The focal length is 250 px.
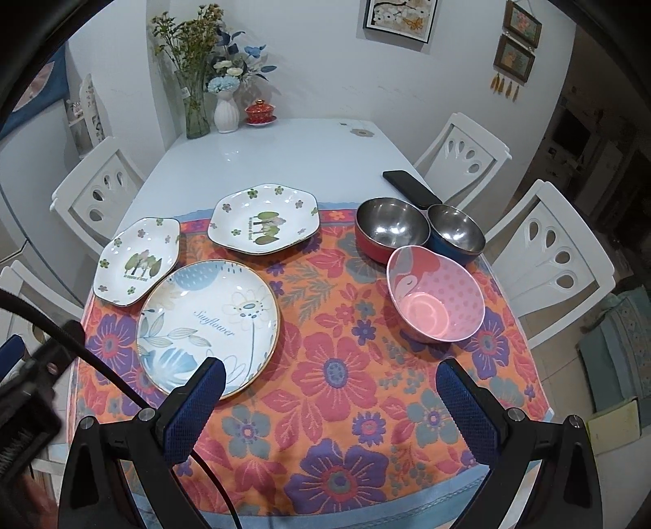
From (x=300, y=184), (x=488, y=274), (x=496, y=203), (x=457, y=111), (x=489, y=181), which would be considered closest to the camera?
(x=488, y=274)

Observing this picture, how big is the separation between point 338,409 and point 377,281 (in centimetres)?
19.6

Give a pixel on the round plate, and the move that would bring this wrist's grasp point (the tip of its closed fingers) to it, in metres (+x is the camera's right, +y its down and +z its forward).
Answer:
[208, 322], offset (-0.161, 0.007, 0.177)

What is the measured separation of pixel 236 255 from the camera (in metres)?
0.38

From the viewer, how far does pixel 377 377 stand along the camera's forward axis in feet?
0.96

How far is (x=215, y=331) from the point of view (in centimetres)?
29.9

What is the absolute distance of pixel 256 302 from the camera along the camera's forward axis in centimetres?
32.6

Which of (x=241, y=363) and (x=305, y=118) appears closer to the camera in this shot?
(x=241, y=363)

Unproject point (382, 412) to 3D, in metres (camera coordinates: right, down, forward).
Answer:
(0.065, 0.146, 0.266)

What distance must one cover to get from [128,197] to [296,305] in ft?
2.17

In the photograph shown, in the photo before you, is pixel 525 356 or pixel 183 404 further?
pixel 525 356

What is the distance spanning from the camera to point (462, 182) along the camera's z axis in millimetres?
705

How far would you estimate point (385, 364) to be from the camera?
301mm

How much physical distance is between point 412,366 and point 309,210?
0.30 meters

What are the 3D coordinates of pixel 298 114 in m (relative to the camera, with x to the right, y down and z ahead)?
(-0.115, -0.688, 0.807)

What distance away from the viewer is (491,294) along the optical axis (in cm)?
37.8

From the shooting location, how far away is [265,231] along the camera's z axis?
40.9 centimetres

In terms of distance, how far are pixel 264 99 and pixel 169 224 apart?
2.302ft
